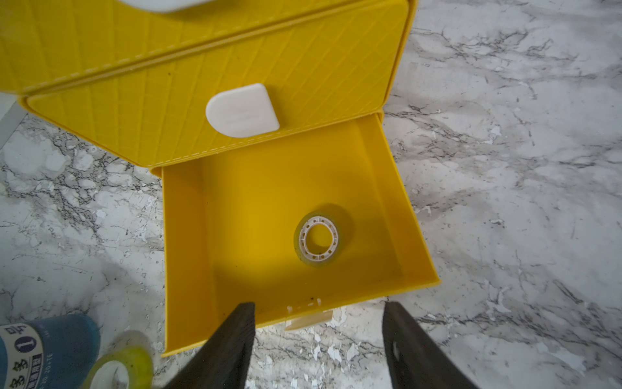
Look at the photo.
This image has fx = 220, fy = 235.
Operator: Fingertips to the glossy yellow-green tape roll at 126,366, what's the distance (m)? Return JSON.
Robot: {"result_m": 0.198}
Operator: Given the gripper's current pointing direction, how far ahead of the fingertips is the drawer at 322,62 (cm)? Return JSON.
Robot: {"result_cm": 6.6}
